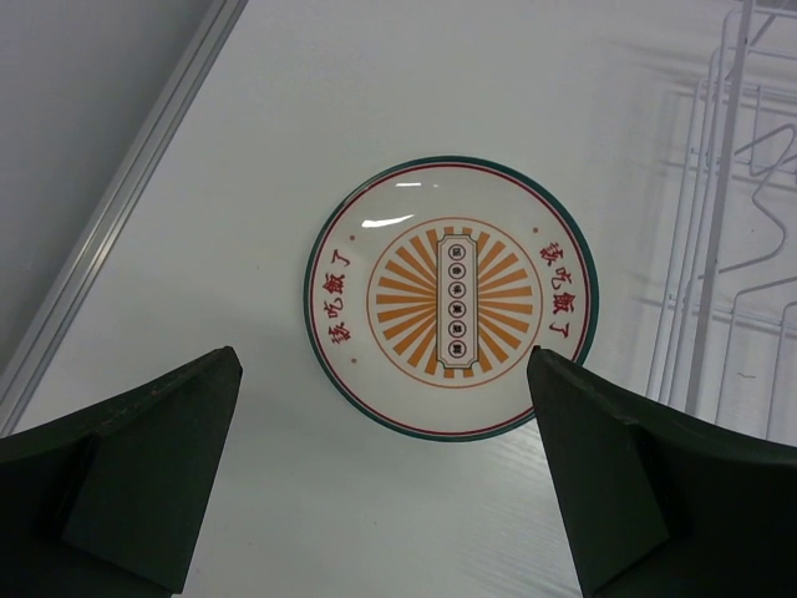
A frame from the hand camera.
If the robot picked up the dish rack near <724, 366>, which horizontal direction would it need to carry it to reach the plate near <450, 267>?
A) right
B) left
B)
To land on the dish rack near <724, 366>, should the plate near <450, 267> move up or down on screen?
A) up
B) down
B)
